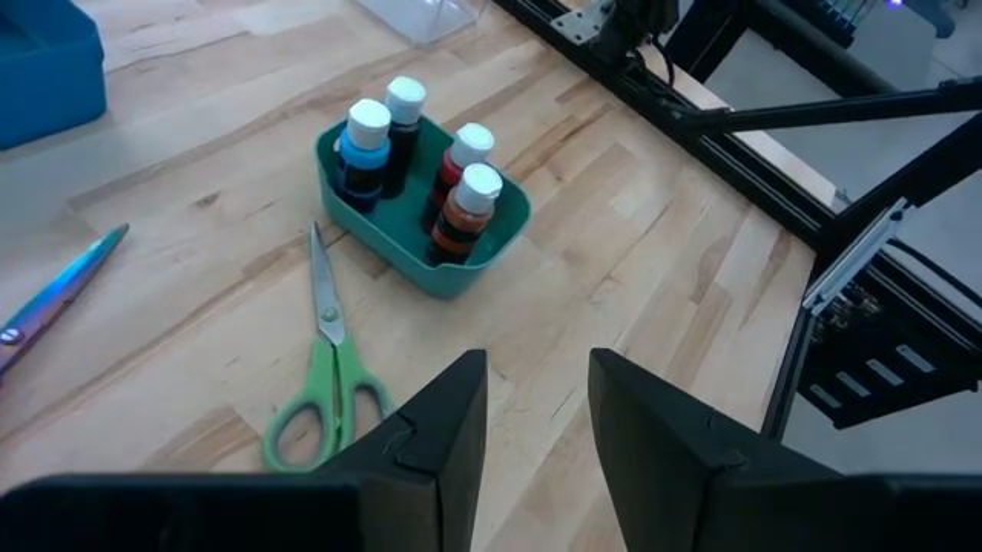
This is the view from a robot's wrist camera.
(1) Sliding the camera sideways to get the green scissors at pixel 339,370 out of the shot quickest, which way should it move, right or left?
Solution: right
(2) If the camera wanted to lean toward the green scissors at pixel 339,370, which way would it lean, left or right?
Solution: left
